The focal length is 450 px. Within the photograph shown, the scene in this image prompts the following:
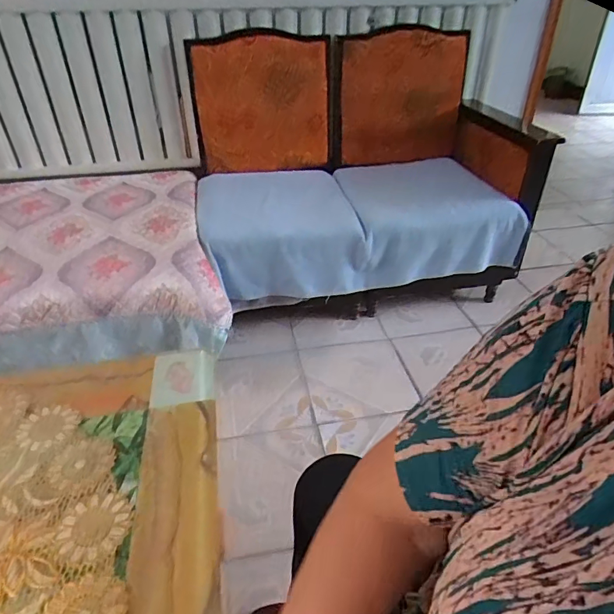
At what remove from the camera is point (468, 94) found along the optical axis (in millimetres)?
1639

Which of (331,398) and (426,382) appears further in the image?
(426,382)

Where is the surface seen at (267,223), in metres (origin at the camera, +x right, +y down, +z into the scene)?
(-0.166, -0.345, 1.883)

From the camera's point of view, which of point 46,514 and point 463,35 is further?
point 463,35

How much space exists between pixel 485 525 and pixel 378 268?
1.19 metres

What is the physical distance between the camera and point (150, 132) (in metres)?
1.70

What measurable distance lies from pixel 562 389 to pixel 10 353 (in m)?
1.17

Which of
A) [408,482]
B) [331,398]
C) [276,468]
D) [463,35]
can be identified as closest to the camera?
[408,482]

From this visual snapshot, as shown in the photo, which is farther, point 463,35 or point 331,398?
point 463,35

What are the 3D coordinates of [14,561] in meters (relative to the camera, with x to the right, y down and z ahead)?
(-0.295, 0.256, 0.456)

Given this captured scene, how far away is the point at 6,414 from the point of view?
1.994 feet

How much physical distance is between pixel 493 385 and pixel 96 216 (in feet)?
4.52

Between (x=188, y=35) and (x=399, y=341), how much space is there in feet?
3.82

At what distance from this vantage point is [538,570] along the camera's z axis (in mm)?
223

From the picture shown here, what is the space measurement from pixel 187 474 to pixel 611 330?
0.47 m

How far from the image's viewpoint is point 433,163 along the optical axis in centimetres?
169.6

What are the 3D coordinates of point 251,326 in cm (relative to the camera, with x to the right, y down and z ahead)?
(-17.7, 6.2, 144.3)

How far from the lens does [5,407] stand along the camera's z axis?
24.33 inches

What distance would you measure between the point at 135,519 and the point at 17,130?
64.25 inches

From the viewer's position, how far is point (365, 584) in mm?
340

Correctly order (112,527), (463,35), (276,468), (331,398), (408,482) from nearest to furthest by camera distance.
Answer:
(408,482)
(112,527)
(276,468)
(331,398)
(463,35)

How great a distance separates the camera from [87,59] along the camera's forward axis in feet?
4.92

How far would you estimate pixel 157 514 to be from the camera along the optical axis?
0.50 metres
